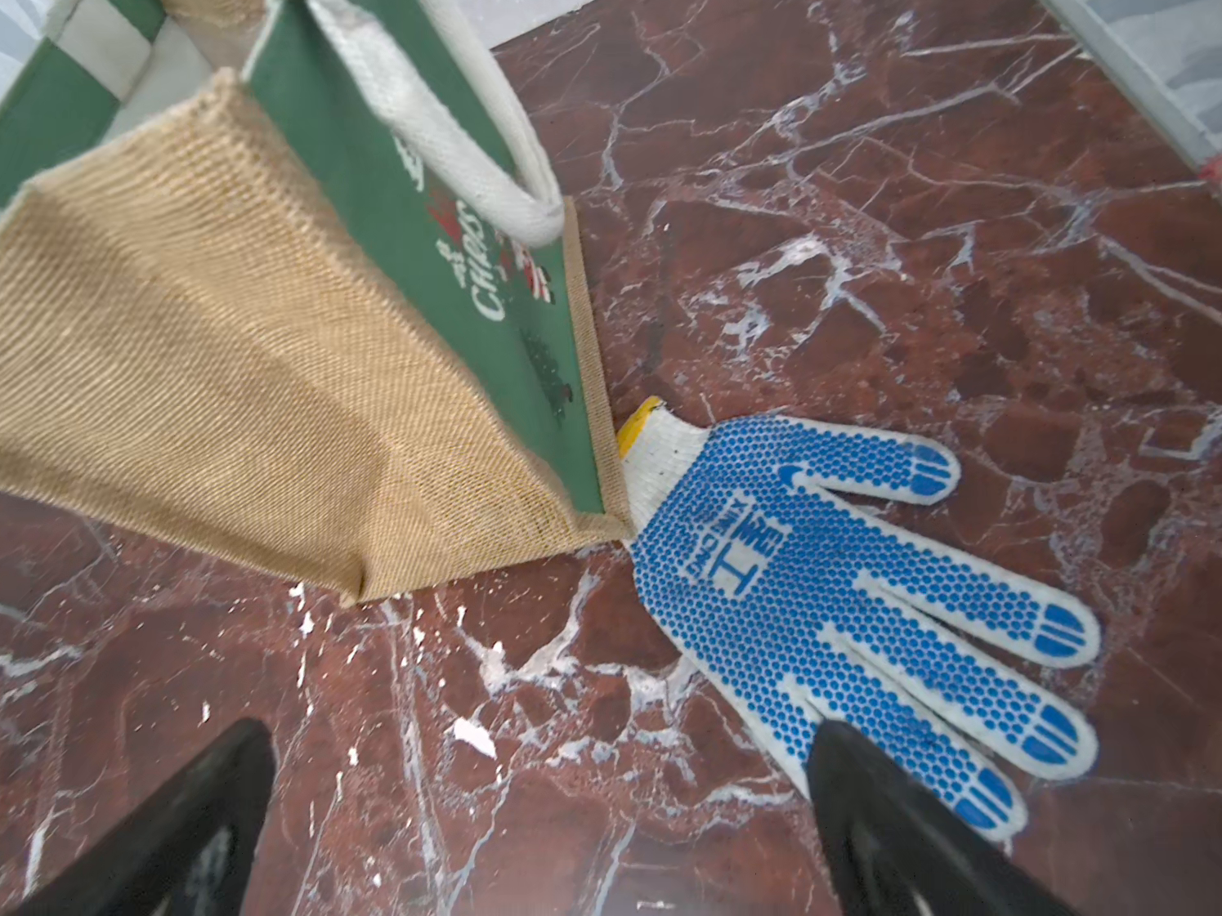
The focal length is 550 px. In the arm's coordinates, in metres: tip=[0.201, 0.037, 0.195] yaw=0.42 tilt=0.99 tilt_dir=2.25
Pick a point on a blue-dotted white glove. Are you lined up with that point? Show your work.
Blue-dotted white glove: pixel (795, 594)
Going straight down, the gripper lands at: (686, 741)
Error right in the image: about 0.056 m
Error up in the image: about 0.057 m
Image right, in the arm's axes = (cos(yaw), sin(yaw)) = (cos(0.42), sin(0.42)) = (0.913, 0.408)
Image up, in the arm's axes = (-sin(yaw), cos(yaw)) = (-0.408, 0.913)
Move = error right * image right + error up * image up = 0.056 * (0.913, 0.408) + 0.057 * (-0.408, 0.913) = (0.028, 0.075) m
New position = tip + move = (0.201, 0.037) + (0.028, 0.075) = (0.229, 0.112) m
Length of the move = sqrt(0.028^2 + 0.075^2) = 0.080 m
Lined up (within 0.02 m)? 0.080 >= 0.02, so no
